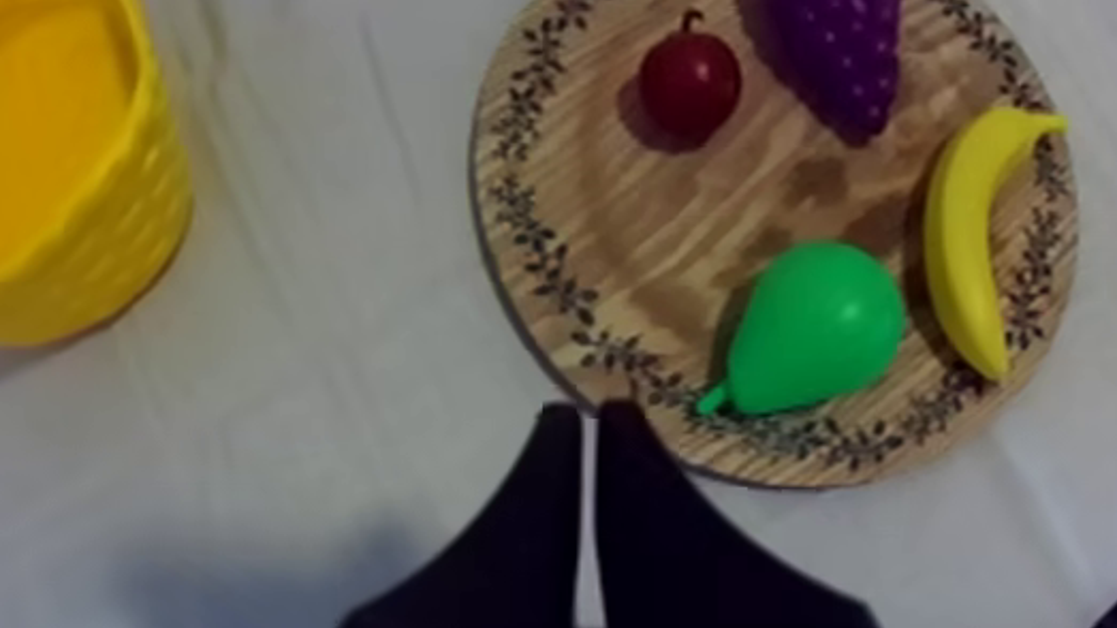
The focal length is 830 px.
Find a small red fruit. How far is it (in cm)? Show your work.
Location: (688, 65)
Edges: (654, 121), (726, 45)
Size in the image = √((726 − 654)² + (121 − 45)²) = 105 px
Actual size ≈ 5.2 cm
Depth = focal length × actual size / size in the image = 830 × 5.2 / 105 = 41.1 cm
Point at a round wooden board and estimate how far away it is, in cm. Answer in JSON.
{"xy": [633, 229], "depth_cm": 40.8}
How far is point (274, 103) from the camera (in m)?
0.43
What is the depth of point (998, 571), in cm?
35.4
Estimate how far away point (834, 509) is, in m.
0.37
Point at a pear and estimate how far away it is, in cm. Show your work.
Location: (823, 321)
Edges: (783, 409), (858, 250)
Size in the image = √((858 − 783)² + (409 − 250)²) = 176 px
Actual size ≈ 7.6 cm
Depth = focal length × actual size / size in the image = 830 × 7.6 / 176 = 35.8 cm
